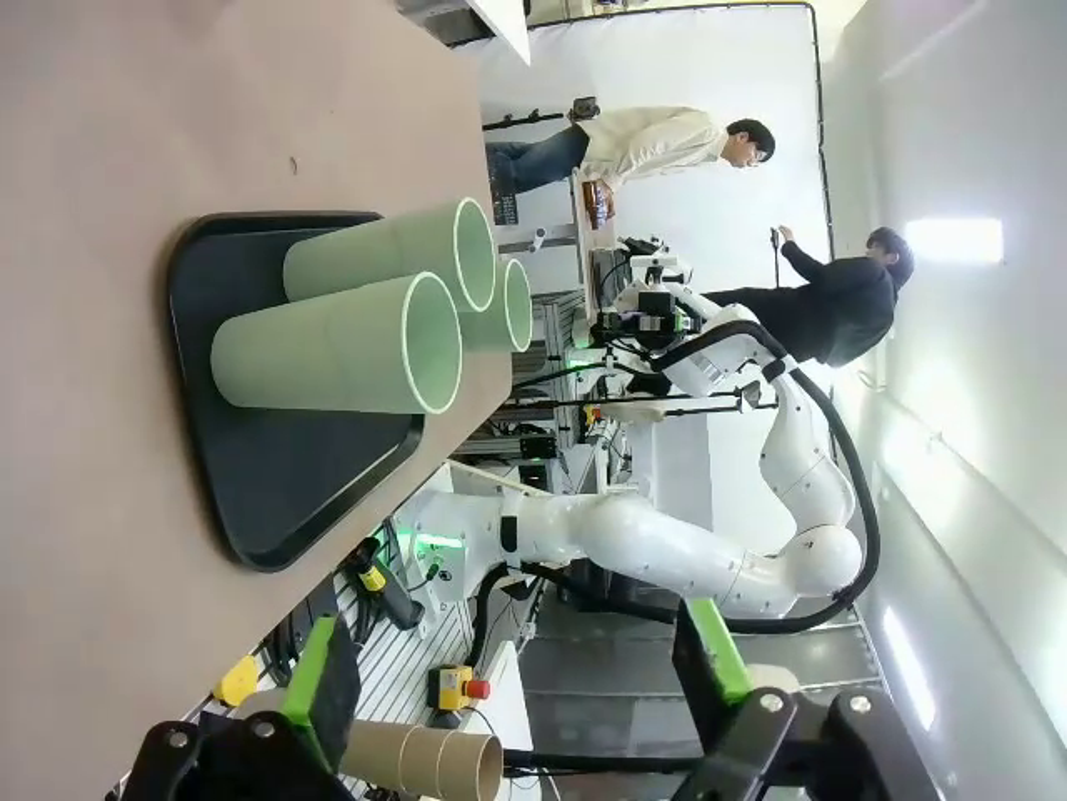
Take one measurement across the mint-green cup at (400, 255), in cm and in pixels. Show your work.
Real span ~ 16.9 cm
Opposite edges: (287, 255), (494, 255)
Apparent span = 494 - 287 = 207 px
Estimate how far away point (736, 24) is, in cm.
280.7
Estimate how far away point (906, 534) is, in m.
3.066
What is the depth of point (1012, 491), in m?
1.941
